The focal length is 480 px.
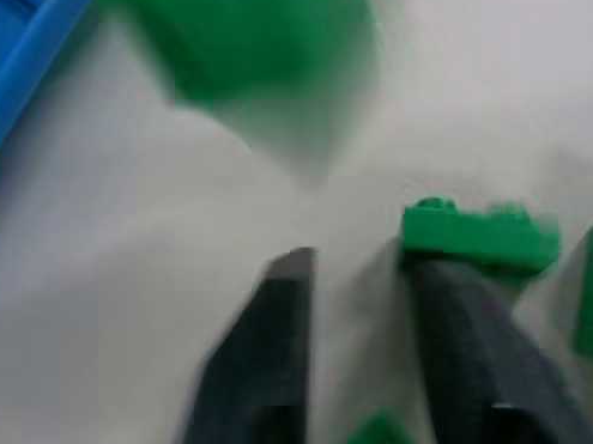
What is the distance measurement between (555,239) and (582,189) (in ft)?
0.081

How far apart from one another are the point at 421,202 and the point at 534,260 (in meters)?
0.027

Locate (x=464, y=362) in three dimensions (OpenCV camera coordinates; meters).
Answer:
(0.023, 0.020, 0.064)

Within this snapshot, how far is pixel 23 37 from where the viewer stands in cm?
10.9

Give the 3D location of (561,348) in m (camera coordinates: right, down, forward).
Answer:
(0.056, 0.027, 0.096)

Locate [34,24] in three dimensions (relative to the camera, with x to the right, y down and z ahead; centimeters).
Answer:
(-5.9, -4.4, 11.0)

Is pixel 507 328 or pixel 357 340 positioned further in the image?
pixel 357 340

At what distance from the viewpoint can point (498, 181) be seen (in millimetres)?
108

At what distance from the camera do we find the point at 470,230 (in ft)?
0.297

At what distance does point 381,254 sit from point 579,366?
0.048m

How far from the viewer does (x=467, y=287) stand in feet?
0.252

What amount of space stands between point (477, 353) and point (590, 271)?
0.053m

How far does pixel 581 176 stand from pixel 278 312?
81 mm

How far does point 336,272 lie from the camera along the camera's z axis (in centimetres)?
10.6

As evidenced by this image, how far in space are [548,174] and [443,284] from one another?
0.049m

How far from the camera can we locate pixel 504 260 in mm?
89

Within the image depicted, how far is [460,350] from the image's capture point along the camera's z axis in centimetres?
6.6

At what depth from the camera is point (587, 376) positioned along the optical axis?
93 mm

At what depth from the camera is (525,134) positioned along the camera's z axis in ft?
0.368
